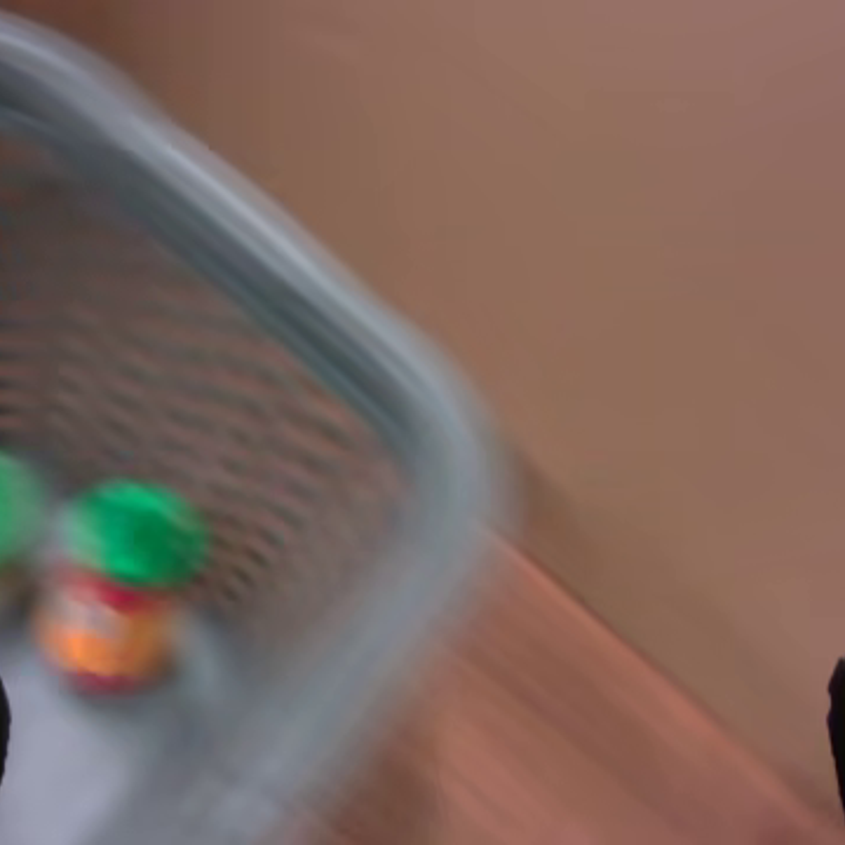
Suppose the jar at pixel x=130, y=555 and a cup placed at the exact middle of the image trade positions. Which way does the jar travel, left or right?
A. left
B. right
B
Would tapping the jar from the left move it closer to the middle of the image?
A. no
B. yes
B
